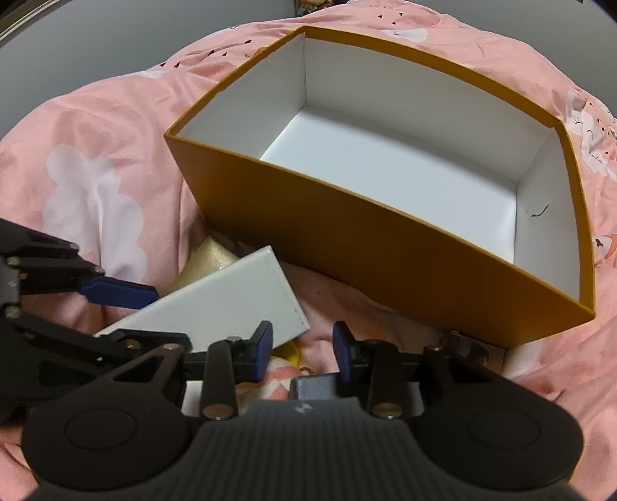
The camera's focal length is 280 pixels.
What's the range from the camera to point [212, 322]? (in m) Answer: around 0.168 m
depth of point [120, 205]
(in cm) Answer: around 21.1 cm
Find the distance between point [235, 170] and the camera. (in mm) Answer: around 162 mm
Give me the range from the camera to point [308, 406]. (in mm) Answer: around 58 mm
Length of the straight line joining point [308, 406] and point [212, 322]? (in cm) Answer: around 12.4 cm
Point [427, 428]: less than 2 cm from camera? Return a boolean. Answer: false
